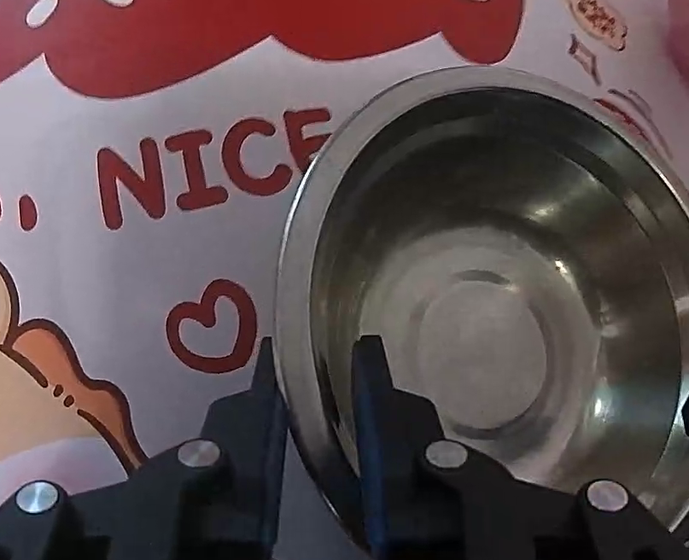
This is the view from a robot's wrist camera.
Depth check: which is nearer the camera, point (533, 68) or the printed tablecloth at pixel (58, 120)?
The printed tablecloth at pixel (58, 120).

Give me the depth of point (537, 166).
16.5 cm.

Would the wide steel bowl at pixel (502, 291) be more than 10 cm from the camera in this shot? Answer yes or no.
Yes.

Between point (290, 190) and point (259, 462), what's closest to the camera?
Point (259, 462).

